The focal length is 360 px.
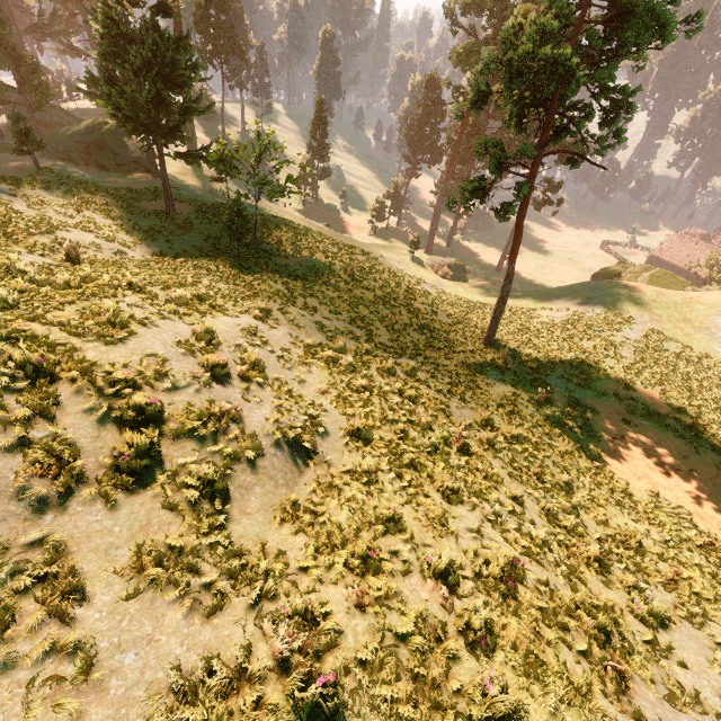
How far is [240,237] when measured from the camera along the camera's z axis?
20578 mm

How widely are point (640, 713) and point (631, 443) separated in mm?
13644

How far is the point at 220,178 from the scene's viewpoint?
4069cm

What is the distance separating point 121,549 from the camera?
467 cm

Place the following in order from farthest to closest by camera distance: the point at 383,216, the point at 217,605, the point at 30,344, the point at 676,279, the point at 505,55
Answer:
the point at 383,216, the point at 676,279, the point at 505,55, the point at 30,344, the point at 217,605

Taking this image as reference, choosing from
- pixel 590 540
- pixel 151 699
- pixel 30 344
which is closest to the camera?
pixel 151 699

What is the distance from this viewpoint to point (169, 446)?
6.11m

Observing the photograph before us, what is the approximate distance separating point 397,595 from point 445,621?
0.76m

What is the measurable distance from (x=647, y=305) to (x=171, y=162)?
187 ft

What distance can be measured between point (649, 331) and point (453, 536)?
33.2m

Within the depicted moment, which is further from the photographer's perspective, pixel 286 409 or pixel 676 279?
pixel 676 279

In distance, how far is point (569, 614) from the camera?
20.9 feet

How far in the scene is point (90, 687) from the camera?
3.37 metres

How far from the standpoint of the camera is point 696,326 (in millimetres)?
32281

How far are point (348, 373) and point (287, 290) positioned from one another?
8727mm

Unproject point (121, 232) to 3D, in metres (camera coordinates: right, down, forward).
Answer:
(-13.00, -6.94, 19.58)

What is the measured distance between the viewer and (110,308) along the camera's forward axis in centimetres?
791

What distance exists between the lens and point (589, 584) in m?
8.12

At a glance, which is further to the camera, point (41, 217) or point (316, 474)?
point (41, 217)

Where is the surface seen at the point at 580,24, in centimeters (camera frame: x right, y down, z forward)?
(975, -1489, 1596)

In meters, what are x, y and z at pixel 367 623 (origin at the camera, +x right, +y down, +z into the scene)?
(0.10, 3.59, 4.92)

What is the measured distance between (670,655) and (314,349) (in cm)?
1142
